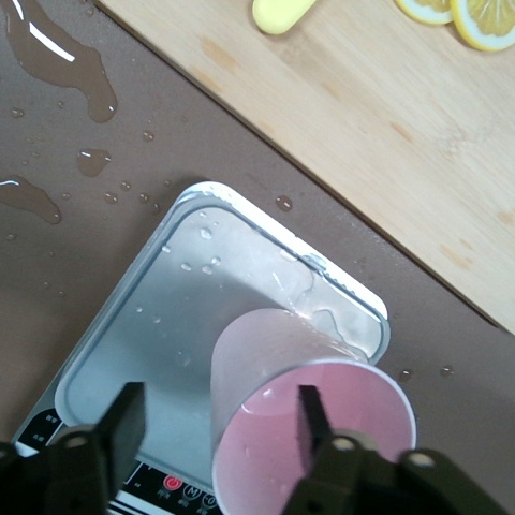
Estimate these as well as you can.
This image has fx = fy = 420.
Input: I need the offset from my fingertips to the kitchen scale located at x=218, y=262 along my own left/right, up/down and forward/back axes. Report lengths in inches.
Output: Left 0.2 in, up 2.3 in and forward 2.0 in.
Input: Are the gripper fingertips closer than 0.6 in to the pink cup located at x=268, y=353? Reply YES or NO.
Output: NO.
